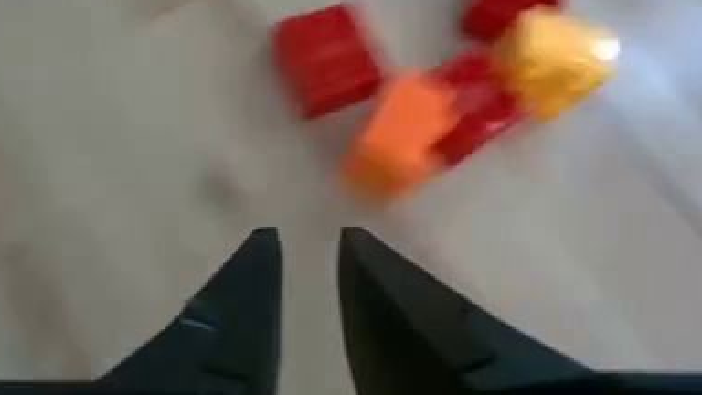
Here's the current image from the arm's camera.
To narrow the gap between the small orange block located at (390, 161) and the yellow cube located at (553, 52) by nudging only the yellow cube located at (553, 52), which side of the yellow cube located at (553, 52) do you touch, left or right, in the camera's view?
right
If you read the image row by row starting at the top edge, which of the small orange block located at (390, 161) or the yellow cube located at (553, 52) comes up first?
the yellow cube
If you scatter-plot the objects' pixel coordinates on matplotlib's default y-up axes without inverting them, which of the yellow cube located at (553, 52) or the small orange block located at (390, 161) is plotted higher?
the small orange block
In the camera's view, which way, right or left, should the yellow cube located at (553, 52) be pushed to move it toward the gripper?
left
